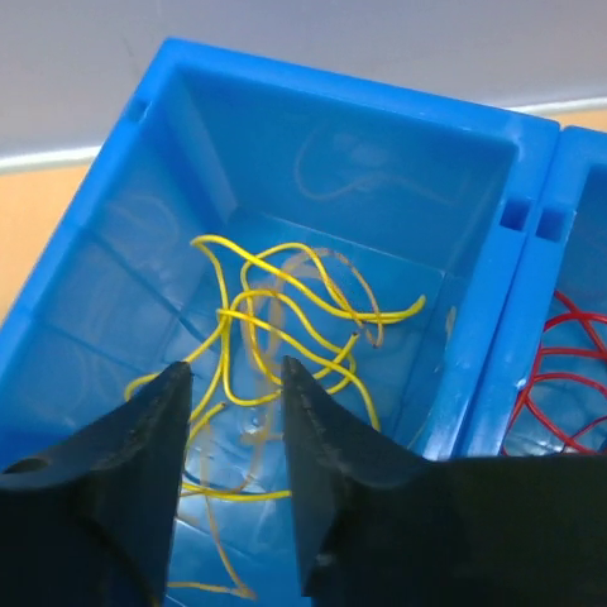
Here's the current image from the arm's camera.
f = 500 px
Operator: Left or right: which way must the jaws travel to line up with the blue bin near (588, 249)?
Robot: right
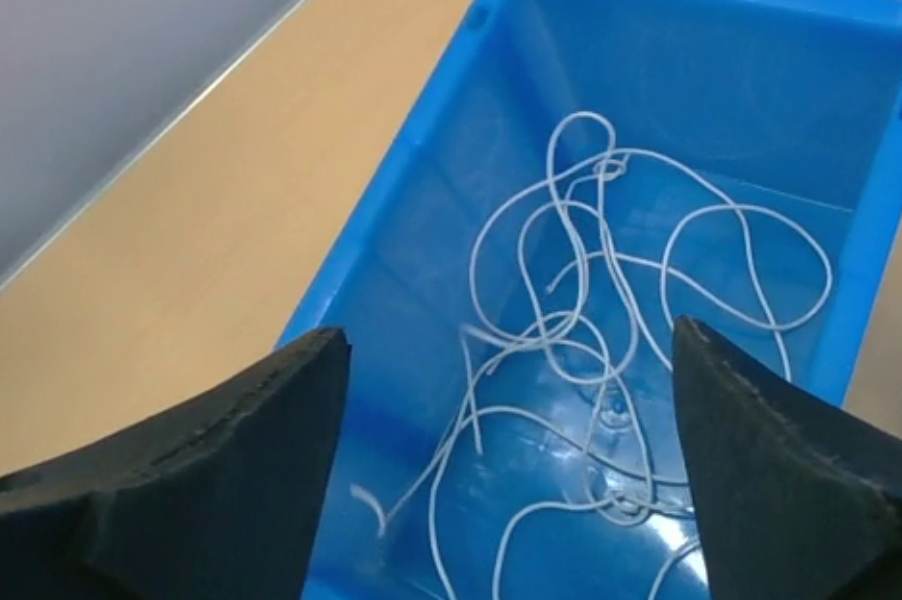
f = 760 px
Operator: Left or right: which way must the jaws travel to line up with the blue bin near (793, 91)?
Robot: right
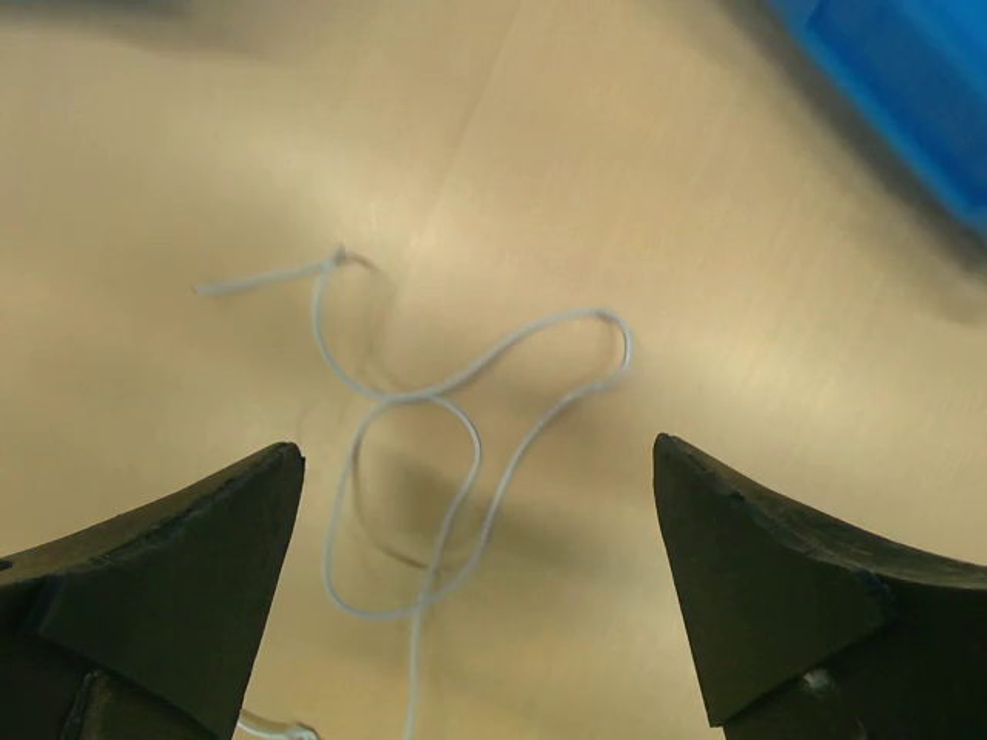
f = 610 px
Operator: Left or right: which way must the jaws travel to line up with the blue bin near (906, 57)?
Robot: right
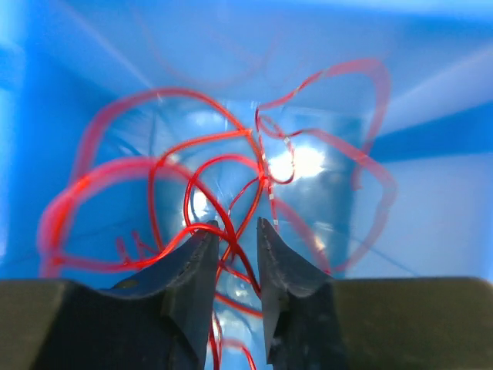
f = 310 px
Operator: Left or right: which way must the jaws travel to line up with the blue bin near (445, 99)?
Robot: right
